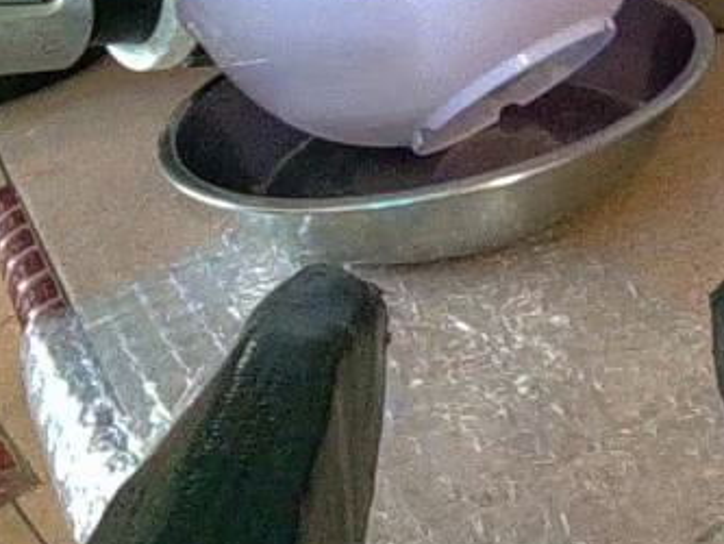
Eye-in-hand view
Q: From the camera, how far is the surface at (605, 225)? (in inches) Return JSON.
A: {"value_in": 9.0}
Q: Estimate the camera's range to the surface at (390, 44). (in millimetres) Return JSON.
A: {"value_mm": 213}
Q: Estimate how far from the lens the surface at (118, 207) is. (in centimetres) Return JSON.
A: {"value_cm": 32.5}
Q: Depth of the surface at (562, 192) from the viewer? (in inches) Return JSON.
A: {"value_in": 8.1}
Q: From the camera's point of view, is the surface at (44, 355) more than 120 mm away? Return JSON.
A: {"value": true}
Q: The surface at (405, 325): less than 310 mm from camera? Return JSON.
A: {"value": true}
